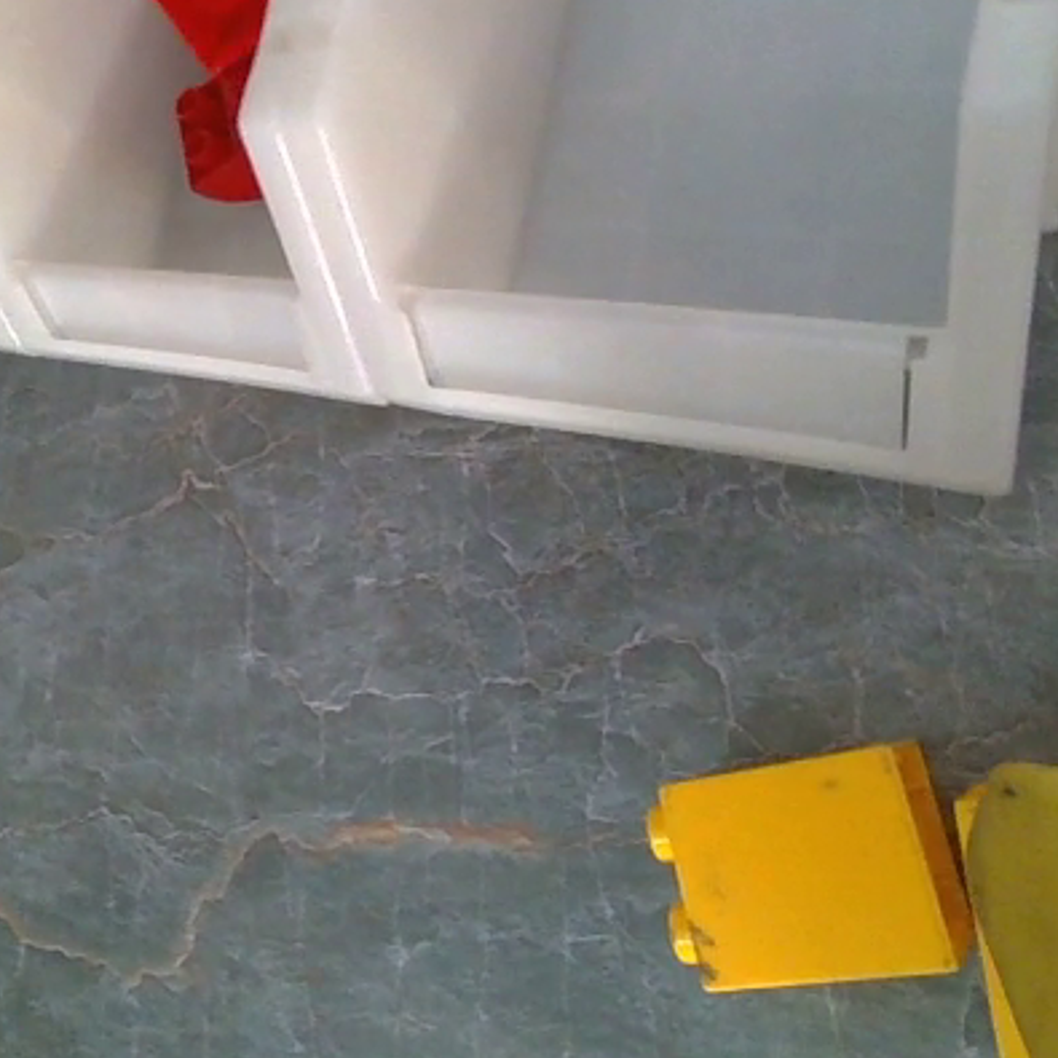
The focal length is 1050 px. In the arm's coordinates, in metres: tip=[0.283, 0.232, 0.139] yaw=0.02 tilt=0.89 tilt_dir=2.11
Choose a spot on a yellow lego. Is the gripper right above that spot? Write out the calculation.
Yellow lego: pixel (815, 866)
Where the gripper would land: (744, 777)
Gap right in the picture ≈ 0.010 m
Gap up in the picture ≈ -0.013 m
Picture right, in the arm's axes = (cos(yaw), sin(yaw)) = (cos(0.02), sin(0.02)) = (1.000, 0.020)
Picture up, in the arm's axes = (-sin(yaw), cos(yaw)) = (-0.020, 1.000)
Move = gap right · picture right + gap up · picture up = 0.010 · (1.000, 0.020) + (-0.013) · (-0.020, 1.000) = (0.010, -0.013) m
Target = tip + move = (0.283, 0.232) + (0.010, -0.013) = (0.293, 0.219) m
Length of the move = √(0.010² + (-0.013)²) = 0.016 m
Lined up (within 0.02 m)? 0.016 < 0.02, so yes
